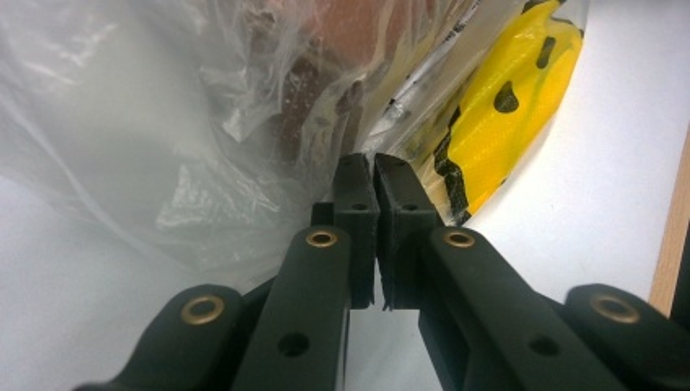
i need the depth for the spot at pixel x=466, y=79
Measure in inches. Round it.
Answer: 5 inches
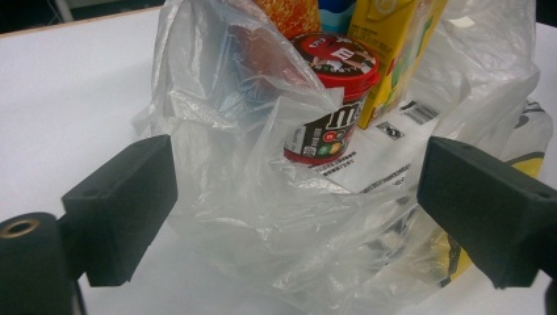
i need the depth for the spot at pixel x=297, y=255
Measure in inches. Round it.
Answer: 6 inches
